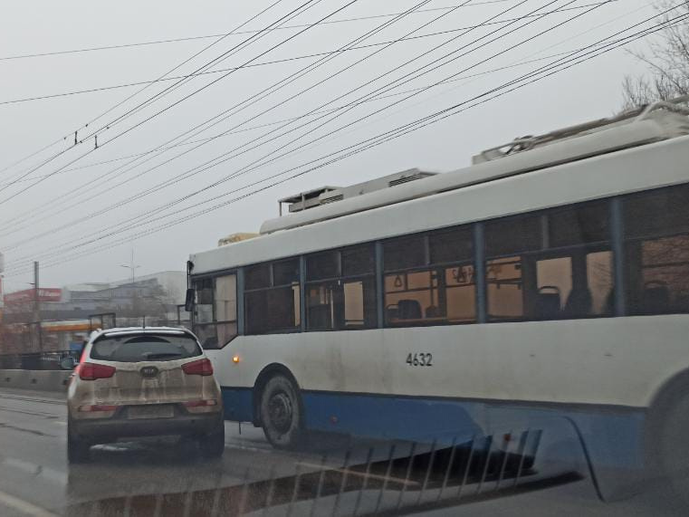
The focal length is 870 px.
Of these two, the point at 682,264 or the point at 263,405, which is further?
the point at 263,405

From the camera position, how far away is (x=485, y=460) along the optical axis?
8216 mm

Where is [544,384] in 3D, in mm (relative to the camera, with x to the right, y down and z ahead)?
(1749, 1107, 7864)

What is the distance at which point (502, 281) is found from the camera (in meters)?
8.42

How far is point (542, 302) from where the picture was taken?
8.03m

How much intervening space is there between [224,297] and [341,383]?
324 centimetres

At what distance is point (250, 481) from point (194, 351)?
2341 mm

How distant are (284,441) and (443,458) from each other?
3.14m

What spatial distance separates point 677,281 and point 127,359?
19.8 feet

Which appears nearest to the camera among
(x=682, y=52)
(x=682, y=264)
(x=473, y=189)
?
(x=682, y=264)

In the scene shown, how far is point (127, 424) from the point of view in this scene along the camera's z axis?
9.74 meters

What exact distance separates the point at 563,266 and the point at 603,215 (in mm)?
568

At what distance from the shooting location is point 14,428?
47.6 feet

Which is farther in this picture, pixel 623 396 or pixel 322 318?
pixel 322 318

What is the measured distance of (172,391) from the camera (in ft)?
32.8

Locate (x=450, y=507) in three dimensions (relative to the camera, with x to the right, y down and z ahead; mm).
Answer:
(845, 2002, 7121)

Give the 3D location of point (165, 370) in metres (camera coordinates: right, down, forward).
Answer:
(-2.09, 1.31, 10.04)

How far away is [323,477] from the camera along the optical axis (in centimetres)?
849

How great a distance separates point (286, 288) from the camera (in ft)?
38.1

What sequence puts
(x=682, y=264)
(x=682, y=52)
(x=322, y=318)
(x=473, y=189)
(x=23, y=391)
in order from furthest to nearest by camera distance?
(x=23, y=391) > (x=682, y=52) > (x=322, y=318) > (x=473, y=189) > (x=682, y=264)

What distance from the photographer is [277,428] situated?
1144cm

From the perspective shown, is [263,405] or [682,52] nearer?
[263,405]

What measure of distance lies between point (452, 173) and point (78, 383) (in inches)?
191
